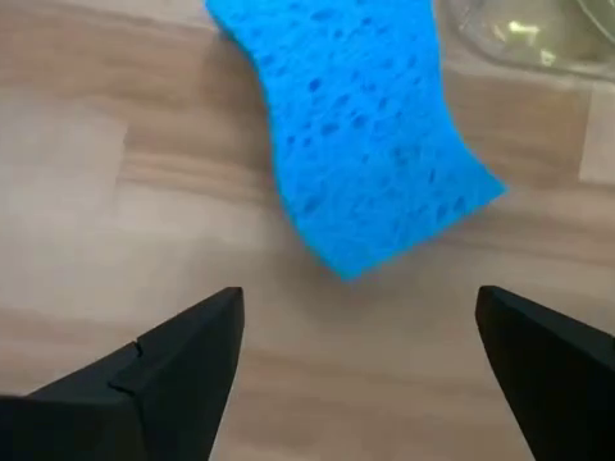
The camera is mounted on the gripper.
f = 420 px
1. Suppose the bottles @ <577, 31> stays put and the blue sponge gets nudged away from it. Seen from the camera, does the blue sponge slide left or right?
Left.
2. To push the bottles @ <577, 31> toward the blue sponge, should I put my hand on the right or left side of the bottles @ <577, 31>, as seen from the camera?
Right.
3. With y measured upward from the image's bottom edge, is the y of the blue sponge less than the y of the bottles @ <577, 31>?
Yes.
